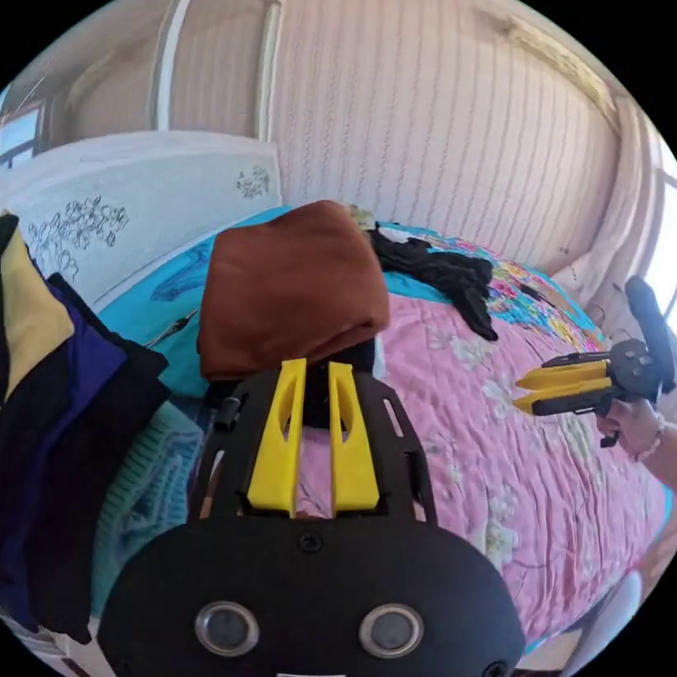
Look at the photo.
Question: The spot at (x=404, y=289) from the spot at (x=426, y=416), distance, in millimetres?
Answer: Best guess: 450 millimetres.

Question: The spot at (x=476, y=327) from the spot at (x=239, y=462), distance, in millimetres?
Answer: Best guess: 655 millimetres.

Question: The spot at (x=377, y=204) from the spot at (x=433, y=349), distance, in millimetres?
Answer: Best guess: 1438 millimetres.

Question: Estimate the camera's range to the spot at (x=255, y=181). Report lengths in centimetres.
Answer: The depth is 109.2 centimetres.

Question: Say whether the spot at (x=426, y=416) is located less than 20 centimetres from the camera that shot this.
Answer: No

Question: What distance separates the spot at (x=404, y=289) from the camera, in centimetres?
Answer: That's 69.4 centimetres.

